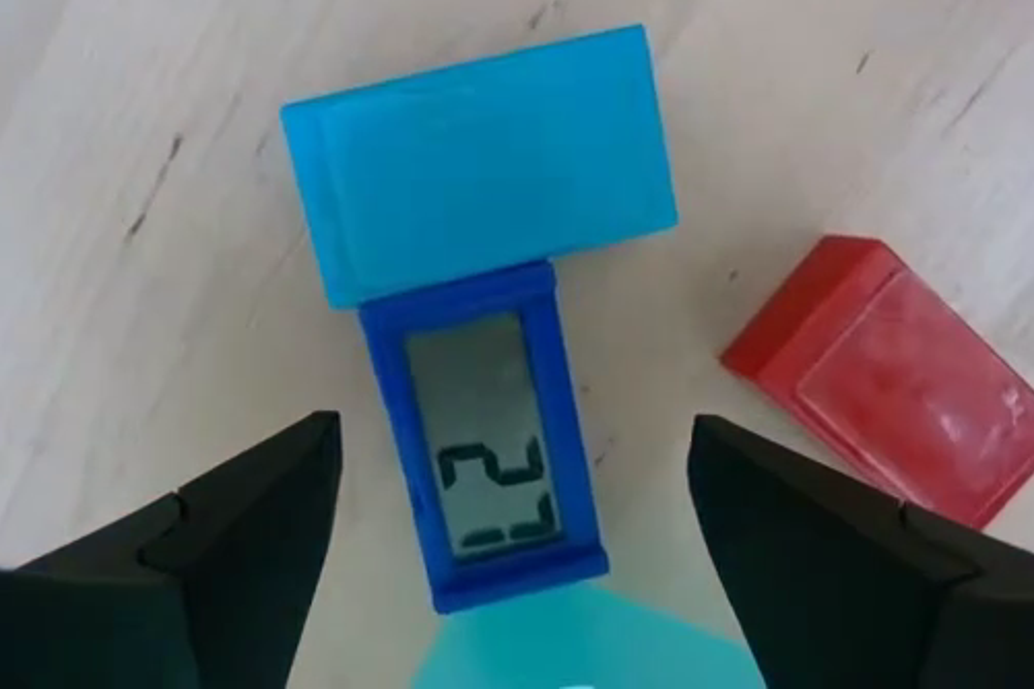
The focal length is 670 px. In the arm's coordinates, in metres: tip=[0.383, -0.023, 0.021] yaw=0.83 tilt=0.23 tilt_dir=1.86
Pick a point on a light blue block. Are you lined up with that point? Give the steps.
Light blue block: at (481, 159)
Where the gripper would land: (494, 413)
Error right in the image ≈ -0.004 m
Error up in the image ≈ 0.045 m
Image right, in the arm's axes = (cos(yaw), sin(yaw)) = (cos(0.83), sin(0.83)) = (0.675, 0.738)
Image up, in the arm's axes = (-sin(yaw), cos(yaw)) = (-0.738, 0.675)
Move = error right * image right + error up * image up = -0.004 * (0.675, 0.738) + 0.045 * (-0.738, 0.675) = (-0.036, 0.027) m
New position = tip + move = (0.383, -0.023) + (-0.036, 0.027) = (0.347, 0.004) m
Length of the move = sqrt((-0.036)^2 + 0.027^2) = 0.045 m
Lined up (within 0.02 m)? 0.045 >= 0.02, so no
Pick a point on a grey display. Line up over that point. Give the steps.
Grey display: at (486, 452)
Where the gripper would land: (494, 413)
Error right in the image ≈ -0.001 m
Error up in the image ≈ -0.008 m
Image right, in the arm's axes = (cos(yaw), sin(yaw)) = (cos(0.83), sin(0.83)) = (0.675, 0.738)
Image up, in the arm's axes = (-sin(yaw), cos(yaw)) = (-0.738, 0.675)
Move = error right * image right + error up * image up = -0.001 * (0.675, 0.738) + (-0.008) * (-0.738, 0.675) = (0.005, -0.006) m
New position = tip + move = (0.383, -0.023) + (0.005, -0.006) = (0.388, -0.029) m
Length of the move = sqrt(0.005^2 + (-0.006)^2) = 0.008 m
Lined up before moving (within 0.02 m)? 0.008 < 0.02, so yes
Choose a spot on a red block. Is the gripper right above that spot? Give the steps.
Red block: at (900, 378)
Where the gripper would land: (494, 413)
Error right in the image ≈ 0.078 m
Error up in the image ≈ 0.005 m
Image right, in the arm's axes = (cos(yaw), sin(yaw)) = (cos(0.83), sin(0.83)) = (0.675, 0.738)
Image up, in the arm's axes = (-sin(yaw), cos(yaw)) = (-0.738, 0.675)
Move = error right * image right + error up * image up = 0.078 * (0.675, 0.738) + 0.005 * (-0.738, 0.675) = (0.049, 0.061) m
New position = tip + move = (0.383, -0.023) + (0.049, 0.061) = (0.432, 0.038) m
Length of the move = sqrt(0.049^2 + 0.061^2) = 0.078 m
Lined up (within 0.02 m)? 0.078 >= 0.02, so no
